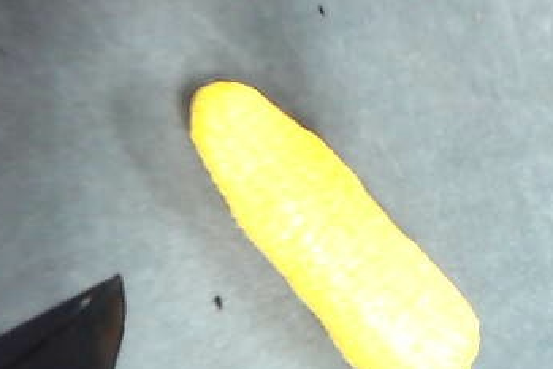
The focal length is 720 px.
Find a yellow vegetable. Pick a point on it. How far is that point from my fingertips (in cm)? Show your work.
Where the fingertips would meet: pixel (369, 296), depth ≈ 13.3 cm
Yellow vegetable: pixel (398, 320), depth ≈ 23.2 cm
Ahead = object depth - fingertip depth = 23.2 - 13.3 = 9.9 cm
Right of the fingertips ≈ 0.9 cm
Down from the fingertips ≈ 2.8 cm
Distance = √(ahead² + right² + down²) = √(9.9² + 0.9² + 2.8²) = 10.3 cm
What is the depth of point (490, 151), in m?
0.311
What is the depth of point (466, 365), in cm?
24.6
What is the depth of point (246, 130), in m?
0.230
